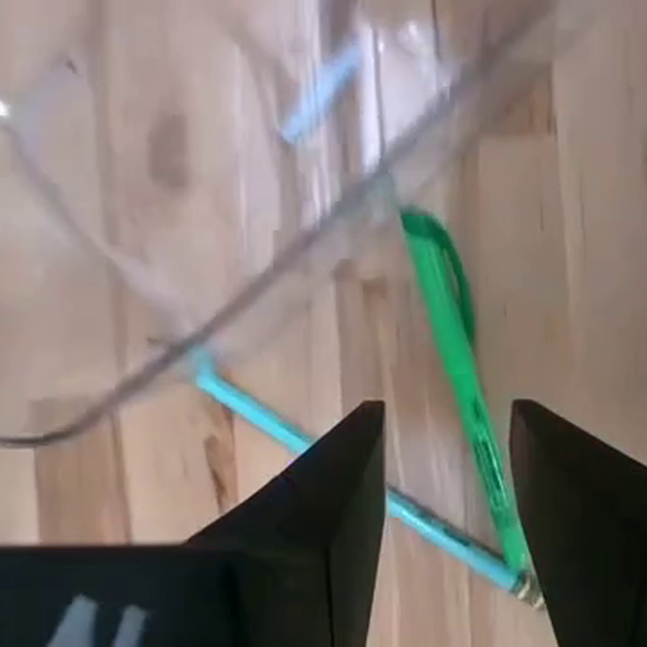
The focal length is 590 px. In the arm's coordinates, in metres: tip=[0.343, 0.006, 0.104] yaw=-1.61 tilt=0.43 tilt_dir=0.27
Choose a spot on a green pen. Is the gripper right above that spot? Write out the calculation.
Green pen: at (434, 254)
Where the gripper would land: (468, 390)
Offset right in the picture ≈ -0.013 m
Offset up in the picture ≈ 0.051 m
Picture right, in the arm's axes = (cos(yaw), sin(yaw)) = (cos(-1.61), sin(-1.61)) = (-0.039, -0.999)
Picture up, in the arm's axes = (-sin(yaw), cos(yaw)) = (0.999, -0.039)
Move = offset right · picture right + offset up · picture up = -0.013 · (-0.039, -0.999) + 0.051 · (0.999, -0.039) = (0.051, 0.011) m
Target = tip + move = (0.343, 0.006) + (0.051, 0.011) = (0.394, 0.017) m
Distance to move = √(0.051² + 0.011²) = 0.052 m
Lined up (within 0.02 m)? 0.052 ≥ 0.02, so no
